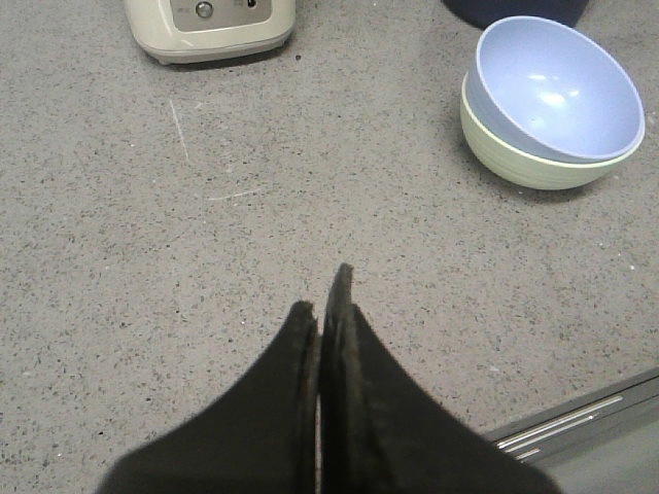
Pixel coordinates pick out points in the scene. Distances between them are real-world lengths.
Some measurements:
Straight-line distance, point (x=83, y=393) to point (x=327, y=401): twenty-five centimetres.
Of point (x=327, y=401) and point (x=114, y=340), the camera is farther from point (x=114, y=340).
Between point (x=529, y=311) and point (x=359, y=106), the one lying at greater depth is point (x=359, y=106).
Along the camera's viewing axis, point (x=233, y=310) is thirty-three centimetres out.
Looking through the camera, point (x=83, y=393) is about twenty-nine centimetres away.
